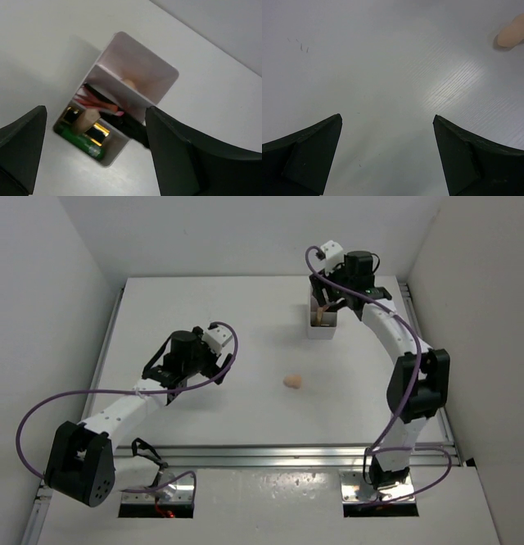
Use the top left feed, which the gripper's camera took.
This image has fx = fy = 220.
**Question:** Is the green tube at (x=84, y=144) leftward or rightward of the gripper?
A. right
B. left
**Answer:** B

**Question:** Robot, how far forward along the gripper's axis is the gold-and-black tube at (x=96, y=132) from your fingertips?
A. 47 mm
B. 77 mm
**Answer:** B

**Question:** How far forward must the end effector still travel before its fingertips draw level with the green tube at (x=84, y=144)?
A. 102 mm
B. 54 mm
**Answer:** B

